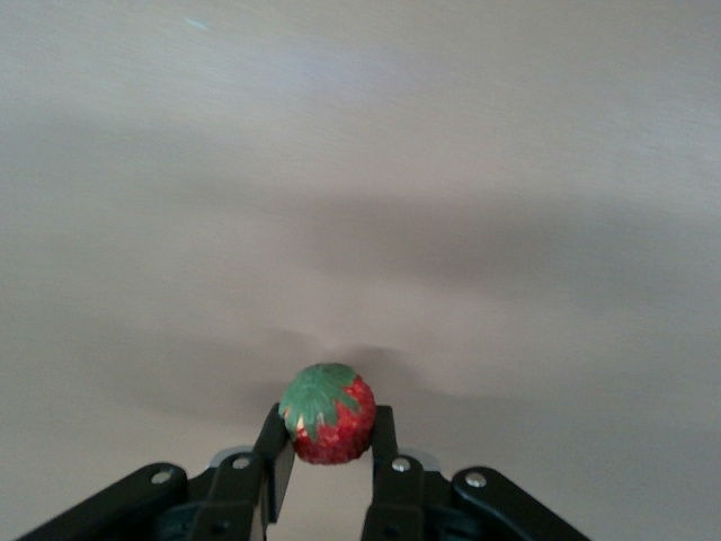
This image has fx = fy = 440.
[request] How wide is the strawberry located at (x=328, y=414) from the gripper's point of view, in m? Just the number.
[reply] 0.030
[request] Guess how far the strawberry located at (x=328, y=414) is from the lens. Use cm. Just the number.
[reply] 13.5
